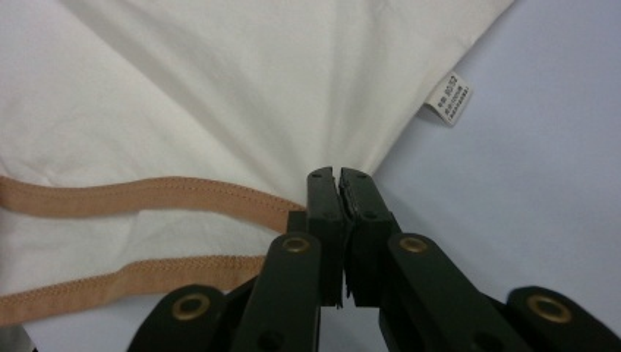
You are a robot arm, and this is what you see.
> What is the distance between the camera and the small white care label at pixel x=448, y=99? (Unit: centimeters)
around 13.6 cm
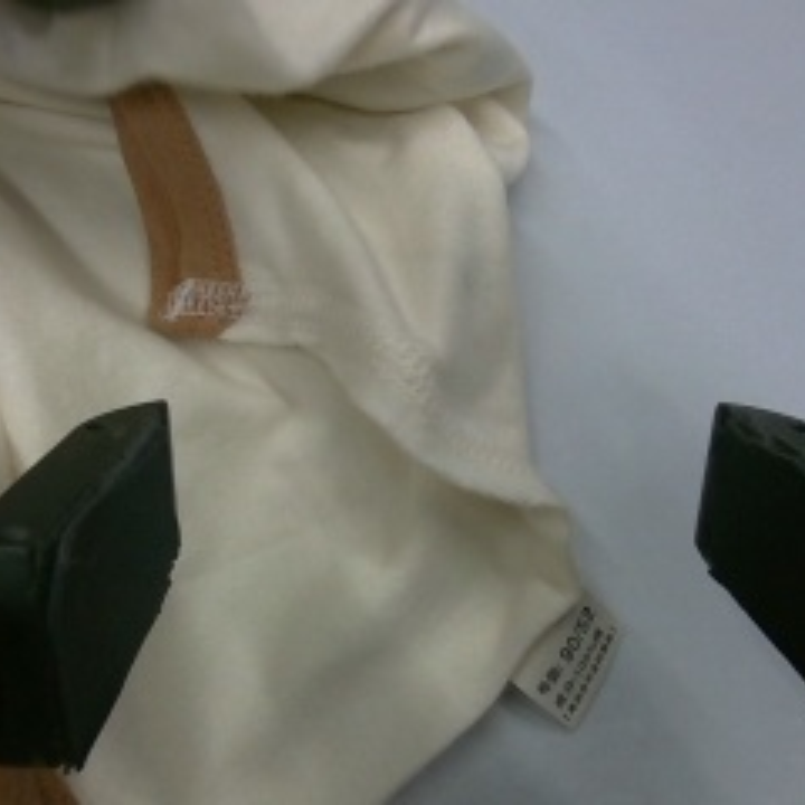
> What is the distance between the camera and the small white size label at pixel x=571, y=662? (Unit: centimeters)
around 11.9 cm
